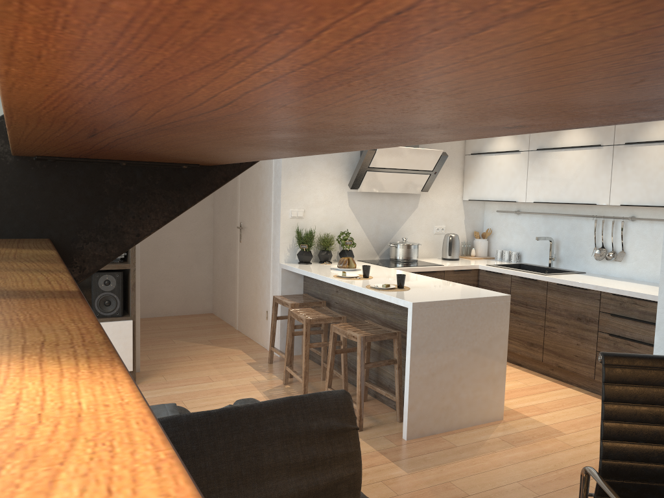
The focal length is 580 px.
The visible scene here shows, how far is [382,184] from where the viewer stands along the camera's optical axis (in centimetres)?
541

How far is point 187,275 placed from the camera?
22.2ft

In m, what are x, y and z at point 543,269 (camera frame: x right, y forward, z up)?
(1.98, 5.37, -0.19)

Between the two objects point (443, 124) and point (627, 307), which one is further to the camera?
point (627, 307)

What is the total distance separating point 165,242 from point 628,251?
4.75 meters

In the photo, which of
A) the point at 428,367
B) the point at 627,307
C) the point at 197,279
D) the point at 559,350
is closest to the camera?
the point at 428,367

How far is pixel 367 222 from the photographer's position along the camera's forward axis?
218 inches

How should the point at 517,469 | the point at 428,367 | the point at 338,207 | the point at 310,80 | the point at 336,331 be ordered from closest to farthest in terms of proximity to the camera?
the point at 310,80 < the point at 517,469 < the point at 428,367 < the point at 336,331 < the point at 338,207

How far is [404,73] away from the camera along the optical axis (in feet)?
0.67

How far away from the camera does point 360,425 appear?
3601 mm

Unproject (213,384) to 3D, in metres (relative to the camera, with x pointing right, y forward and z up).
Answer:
(-0.91, 4.40, -1.04)

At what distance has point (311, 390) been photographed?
4.32m

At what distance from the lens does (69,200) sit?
0.90 m

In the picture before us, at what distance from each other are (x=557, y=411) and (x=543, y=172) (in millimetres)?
2141

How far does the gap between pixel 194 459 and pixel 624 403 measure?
4.38ft

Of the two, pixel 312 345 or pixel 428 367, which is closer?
pixel 428 367

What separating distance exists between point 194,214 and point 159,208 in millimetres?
5933

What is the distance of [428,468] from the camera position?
10.3 feet

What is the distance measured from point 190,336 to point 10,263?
17.8ft

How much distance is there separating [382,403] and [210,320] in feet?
10.0

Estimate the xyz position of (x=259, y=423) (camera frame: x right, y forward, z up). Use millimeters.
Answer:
(-165, 1303, -396)

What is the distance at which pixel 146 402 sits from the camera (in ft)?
0.72

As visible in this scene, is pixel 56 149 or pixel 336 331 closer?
pixel 56 149
